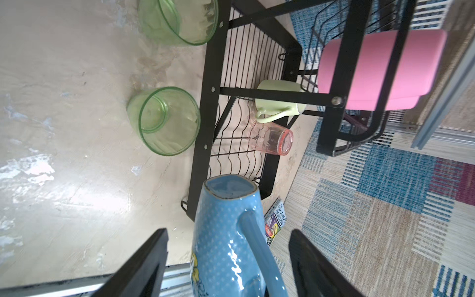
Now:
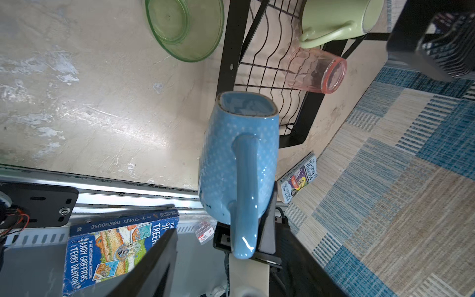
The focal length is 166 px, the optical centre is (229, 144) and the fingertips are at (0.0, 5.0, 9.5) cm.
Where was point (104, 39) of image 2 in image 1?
[86, 138]
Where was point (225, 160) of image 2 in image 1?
[225, 244]
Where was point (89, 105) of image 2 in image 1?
[60, 201]
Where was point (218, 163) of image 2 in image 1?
[217, 249]
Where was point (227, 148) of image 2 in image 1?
[225, 231]
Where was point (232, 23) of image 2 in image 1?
[204, 113]
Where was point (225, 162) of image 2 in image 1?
[226, 246]
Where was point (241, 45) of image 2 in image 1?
[213, 130]
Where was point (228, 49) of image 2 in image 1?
[202, 131]
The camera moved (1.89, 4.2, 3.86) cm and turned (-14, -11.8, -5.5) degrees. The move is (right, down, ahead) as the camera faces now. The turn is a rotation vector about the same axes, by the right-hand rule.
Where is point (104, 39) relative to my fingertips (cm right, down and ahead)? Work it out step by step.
Match in image 1: (86, 138)
Lens distortion: small, but non-square pixels can throw off triangulation
Depth: about 21.2 cm
Right of the camera: about -16.0 cm
Down from the camera: about -12.5 cm
From the fingertips = (right, down, depth) - fingertips = (-16.0, -12.5, 21.2) - (0.0, 5.0, 9.5) = (-16.0, -17.5, 11.7) cm
Between the fingers? no
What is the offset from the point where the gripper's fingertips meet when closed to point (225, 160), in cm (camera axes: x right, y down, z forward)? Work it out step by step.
Match in image 1: (225, 244)
Lens distortion: small, but non-square pixels can throw off triangulation
Depth: about 12.7 cm
Right of the camera = (x - centre x) * depth / focal length = (225 - 229) * 12.7 / 166 = -0.3 cm
Down from the camera = (y - centre y) * depth / focal length = (160 - 144) * 12.7 / 166 = 1.2 cm
From the fingertips = (right, down, depth) - fingertips = (-0.3, 1.2, 12.7) - (0.0, 5.0, 9.5) = (-0.3, -3.8, 3.2) cm
Between the fingers? no
